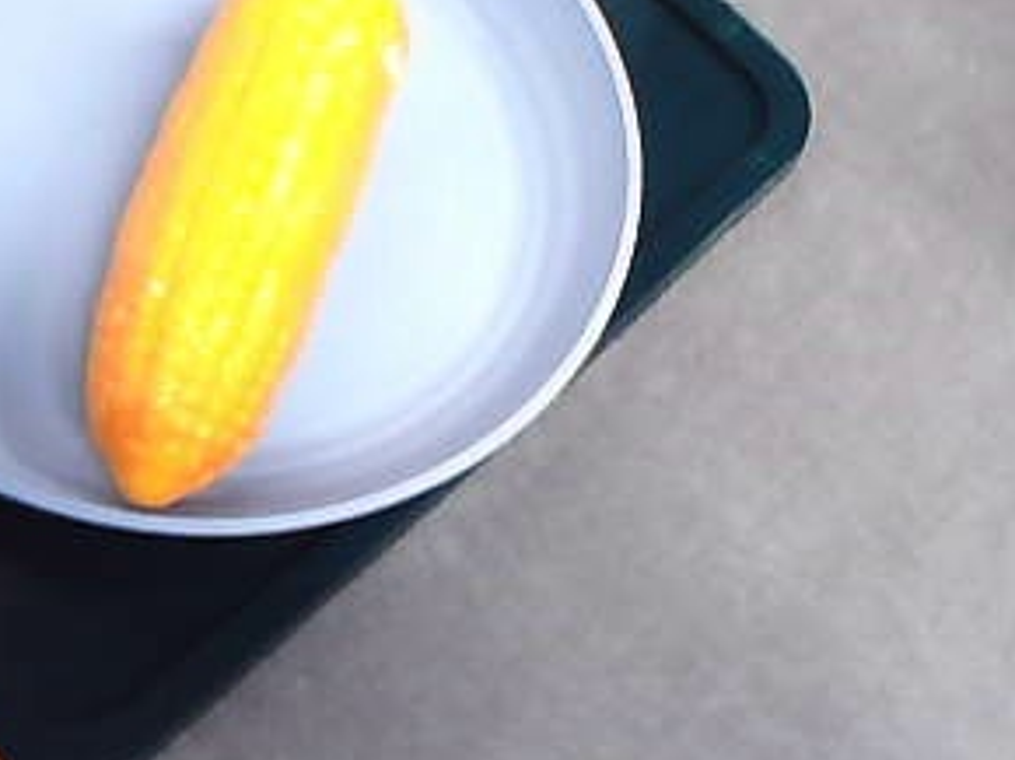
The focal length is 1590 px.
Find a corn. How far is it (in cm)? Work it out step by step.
Location: (250, 183)
Edges: (138, 186), (330, 261)
Size in the image = sqrt((330 - 138)^2 + (261 - 186)^2) = 206 px
Real size: about 4.5 cm
Depth = focal length * real size / size in the image = 1590 * 4.5 / 206 = 34.7 cm
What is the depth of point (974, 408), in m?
0.433
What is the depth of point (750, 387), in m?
0.418
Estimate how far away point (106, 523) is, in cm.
33.6
